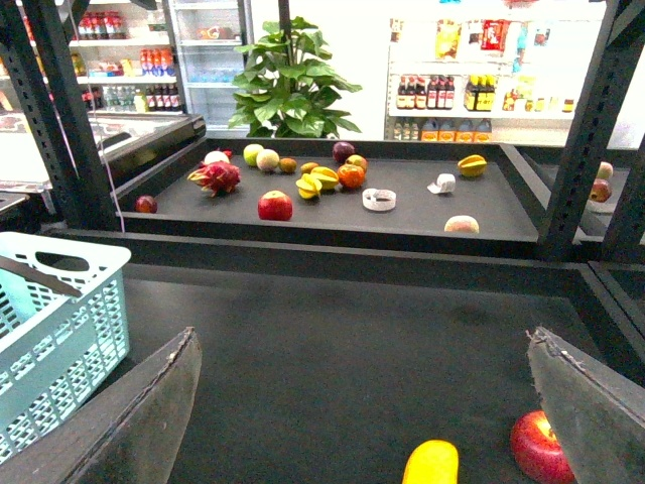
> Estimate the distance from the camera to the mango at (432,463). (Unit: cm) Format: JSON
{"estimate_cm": 46.4}
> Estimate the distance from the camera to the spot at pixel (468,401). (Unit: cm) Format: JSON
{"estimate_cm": 58.9}
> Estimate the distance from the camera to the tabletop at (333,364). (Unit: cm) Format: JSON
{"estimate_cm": 65.5}
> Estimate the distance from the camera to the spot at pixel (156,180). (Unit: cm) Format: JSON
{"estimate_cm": 125.4}
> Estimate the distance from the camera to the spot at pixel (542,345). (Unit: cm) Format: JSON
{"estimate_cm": 9.3}
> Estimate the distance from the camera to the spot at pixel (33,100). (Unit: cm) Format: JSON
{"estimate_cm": 79.7}
